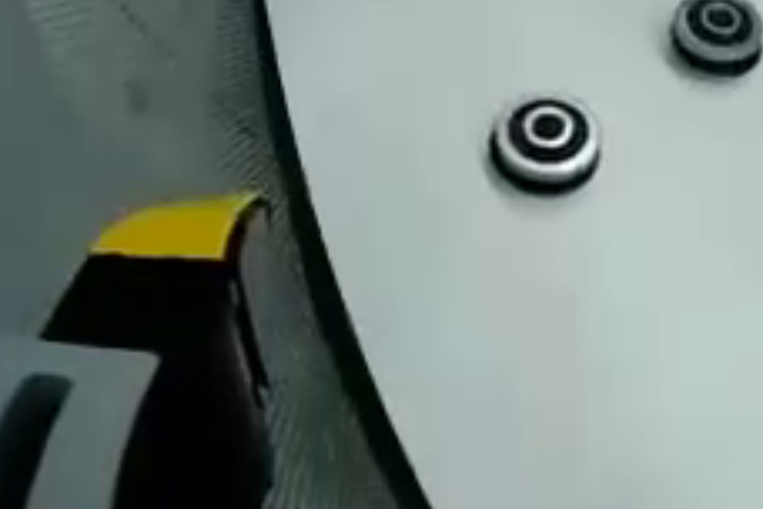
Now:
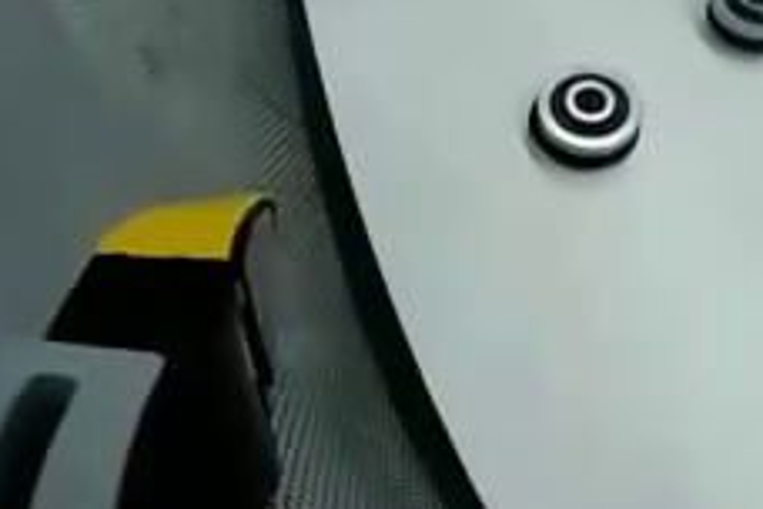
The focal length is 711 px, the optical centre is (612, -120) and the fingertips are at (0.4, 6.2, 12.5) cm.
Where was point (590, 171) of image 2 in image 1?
[549, 196]
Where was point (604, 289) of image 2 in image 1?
[564, 314]
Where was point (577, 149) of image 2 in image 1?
[536, 174]
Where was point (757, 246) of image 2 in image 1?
[722, 268]
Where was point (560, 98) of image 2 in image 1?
[518, 125]
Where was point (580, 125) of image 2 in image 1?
[539, 151]
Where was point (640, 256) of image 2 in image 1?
[603, 279]
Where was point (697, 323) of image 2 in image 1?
[660, 346]
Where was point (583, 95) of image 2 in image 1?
[542, 121]
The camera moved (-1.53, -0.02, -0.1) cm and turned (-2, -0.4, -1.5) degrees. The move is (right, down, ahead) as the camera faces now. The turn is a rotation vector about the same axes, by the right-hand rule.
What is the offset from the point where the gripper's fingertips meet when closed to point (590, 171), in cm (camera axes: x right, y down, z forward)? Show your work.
Match in image 1: (549, 196)
Lens distortion: too large to triangulate
Estimated depth ≈ 26.1 cm
Right of the camera ≈ -0.9 cm
Down from the camera ≈ 11.3 cm
From the fingertips = (right, down, depth) - fingertips = (-0.9, 11.3, 26.1) - (0.4, 6.2, 12.5) = (-1.3, 5.1, 13.6) cm
Between the fingers? no
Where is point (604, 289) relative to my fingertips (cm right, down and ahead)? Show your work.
Match in image 1: (564, 314)
Lens distortion: too large to triangulate
Estimated depth ≈ 22.1 cm
Right of the camera ≈ -0.3 cm
Down from the camera ≈ 14.4 cm
From the fingertips = (right, down, depth) - fingertips = (-0.3, 14.4, 22.1) - (0.4, 6.2, 12.5) = (-0.7, 8.2, 9.6) cm
Between the fingers? no
